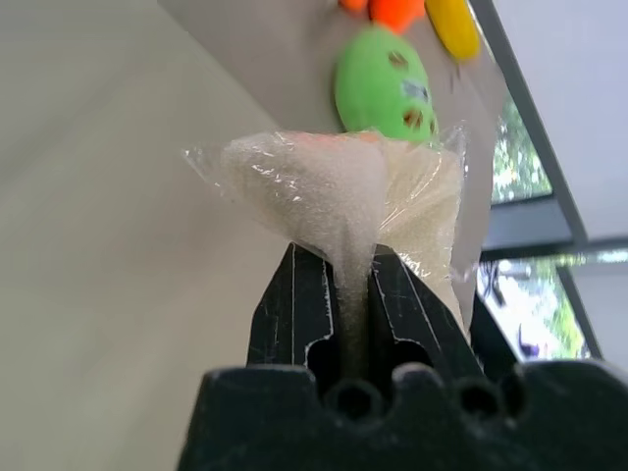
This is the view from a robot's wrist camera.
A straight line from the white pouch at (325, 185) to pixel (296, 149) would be 0.013 m long.
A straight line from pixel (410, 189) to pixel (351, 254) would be 0.056 m long.
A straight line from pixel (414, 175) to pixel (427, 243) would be 0.024 m long.
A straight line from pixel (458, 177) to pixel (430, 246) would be 0.027 m long.
